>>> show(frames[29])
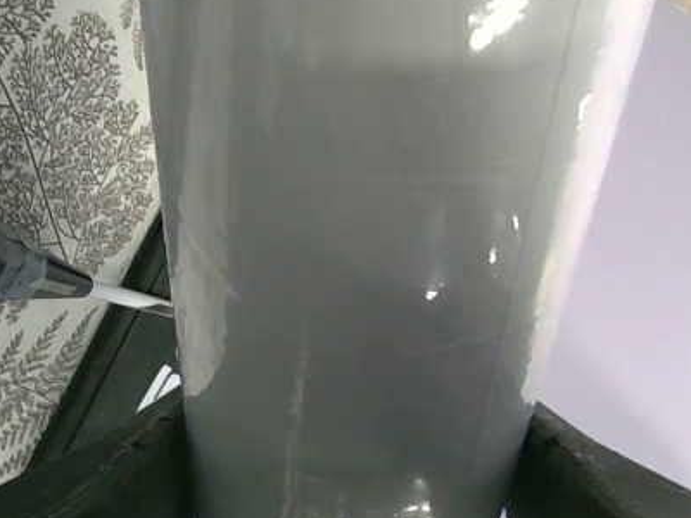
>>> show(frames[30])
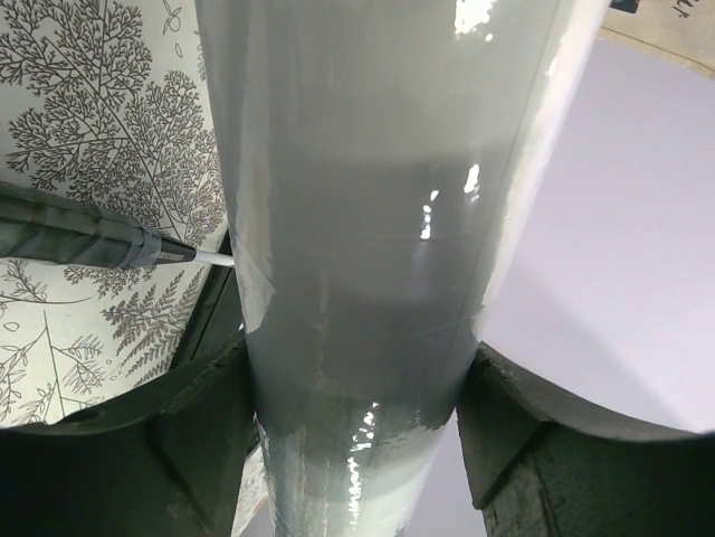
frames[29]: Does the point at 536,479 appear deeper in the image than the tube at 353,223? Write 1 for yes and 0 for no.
1
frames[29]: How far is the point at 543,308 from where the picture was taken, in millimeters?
Approximately 97 mm.
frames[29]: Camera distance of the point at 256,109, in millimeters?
Approximately 77 mm.
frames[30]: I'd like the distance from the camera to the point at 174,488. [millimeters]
Approximately 78 mm.
